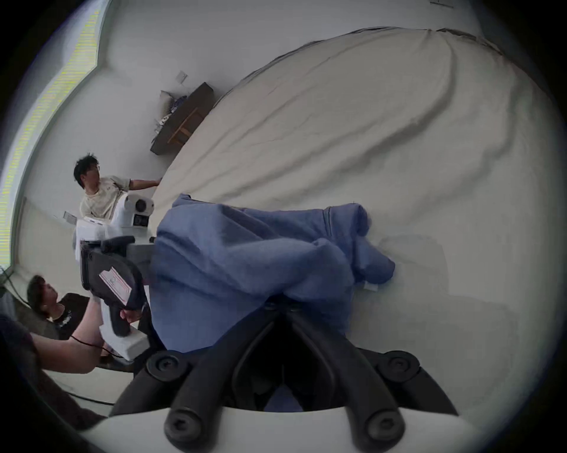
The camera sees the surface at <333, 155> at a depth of 16.2 cm.
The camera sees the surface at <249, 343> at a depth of 6.1 cm.
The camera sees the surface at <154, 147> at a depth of 147.6 cm.
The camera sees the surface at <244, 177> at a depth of 23.9 cm.
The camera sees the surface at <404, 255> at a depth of 9.2 cm.
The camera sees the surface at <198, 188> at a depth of 33.5 cm.
